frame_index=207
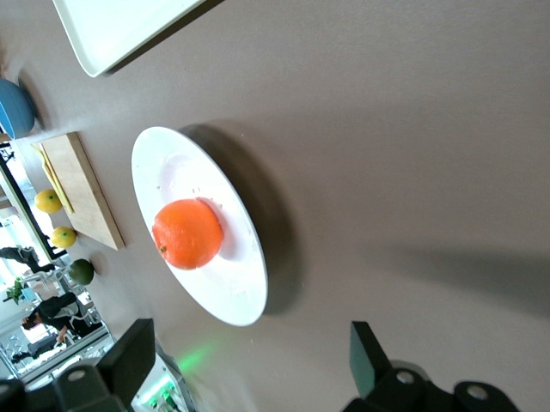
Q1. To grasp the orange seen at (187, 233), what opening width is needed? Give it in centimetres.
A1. 7.1

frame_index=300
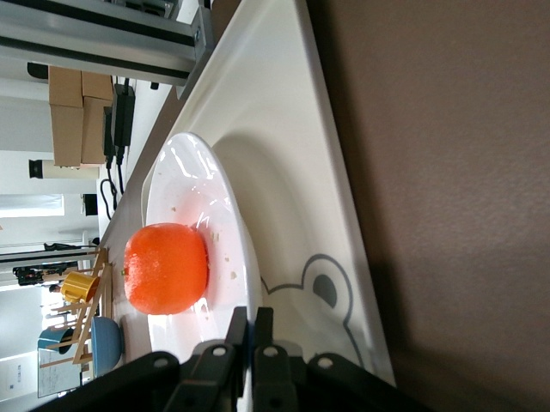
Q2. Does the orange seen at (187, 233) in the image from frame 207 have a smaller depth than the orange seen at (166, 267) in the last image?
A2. No

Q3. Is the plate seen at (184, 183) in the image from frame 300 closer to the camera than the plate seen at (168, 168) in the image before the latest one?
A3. Yes

